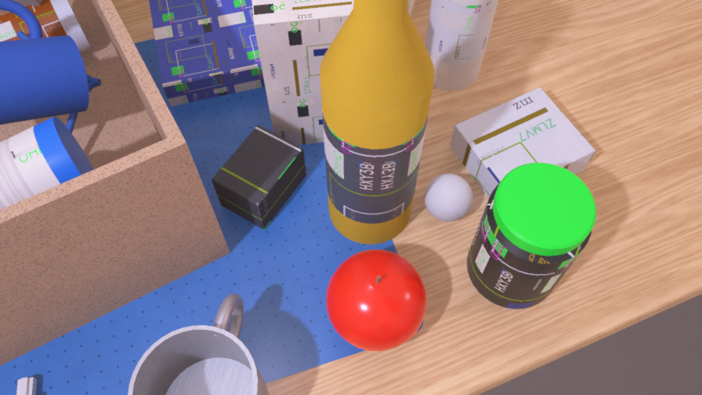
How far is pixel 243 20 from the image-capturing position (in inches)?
25.61

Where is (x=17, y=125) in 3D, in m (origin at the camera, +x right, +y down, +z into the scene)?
(-0.330, -0.072, 0.619)

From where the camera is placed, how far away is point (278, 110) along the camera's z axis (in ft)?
1.834

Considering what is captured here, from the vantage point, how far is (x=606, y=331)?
51.9 cm

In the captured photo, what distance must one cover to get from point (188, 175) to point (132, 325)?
165mm

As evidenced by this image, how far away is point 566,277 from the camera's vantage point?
0.542 metres

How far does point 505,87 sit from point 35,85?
17.28 inches

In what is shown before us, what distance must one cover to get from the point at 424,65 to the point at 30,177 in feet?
0.916

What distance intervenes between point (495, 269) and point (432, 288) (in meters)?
0.075

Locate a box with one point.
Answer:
(519, 139)

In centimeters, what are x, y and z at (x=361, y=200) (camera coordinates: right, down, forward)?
(0.8, 0.2, 49.0)

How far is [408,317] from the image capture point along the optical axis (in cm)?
46.1

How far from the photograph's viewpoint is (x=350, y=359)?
0.506 metres

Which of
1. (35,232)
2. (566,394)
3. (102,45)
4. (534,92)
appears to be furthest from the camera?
(566,394)

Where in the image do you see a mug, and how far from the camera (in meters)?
(200, 360), 0.499 meters

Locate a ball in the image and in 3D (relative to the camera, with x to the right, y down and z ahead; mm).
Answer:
[448,197], at (84, 0, 535)

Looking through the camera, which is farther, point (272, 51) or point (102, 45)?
point (102, 45)

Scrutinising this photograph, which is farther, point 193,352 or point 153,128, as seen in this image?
point 153,128

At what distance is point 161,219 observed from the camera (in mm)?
458

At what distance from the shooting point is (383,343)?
18.30 inches
